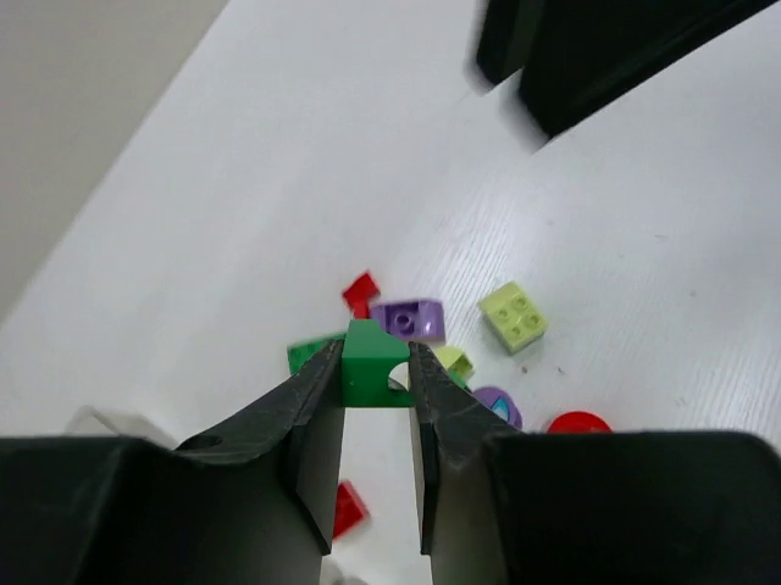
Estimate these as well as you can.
**Horizontal centring check: should the green lego near x=519, y=323 move left or right, with the camera held still?**
left

**Suppose the fingers open to 0.05 metres. Is the green lego near x=519, y=323 too wide to slip between them?**
no

